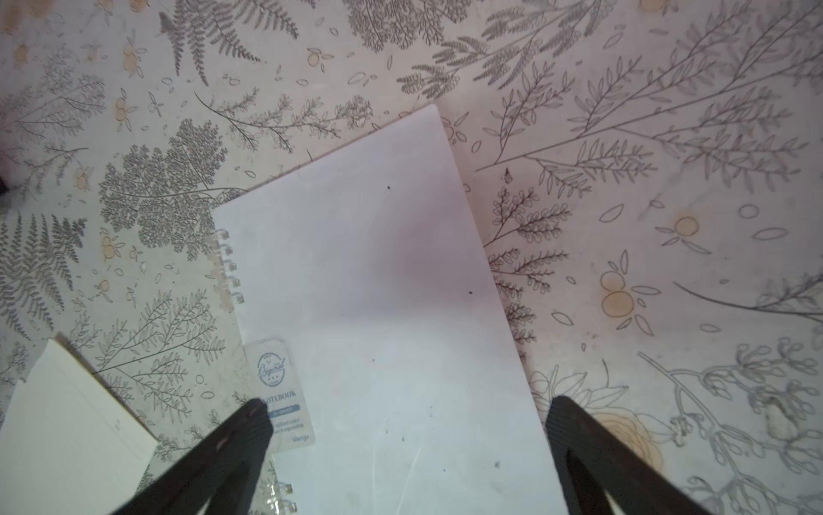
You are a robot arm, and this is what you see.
(1) Which sideways direction should the gripper take to line up with the white notebook at (361, 274)?
Solution: left
(2) Quick question: if the gripper goes left, does it move toward the label at (272, 371)?
Solution: yes
(3) To get the label at (272, 371) to the white notebook at (361, 274), which way does it have to go in the frame: down or up?
Solution: up
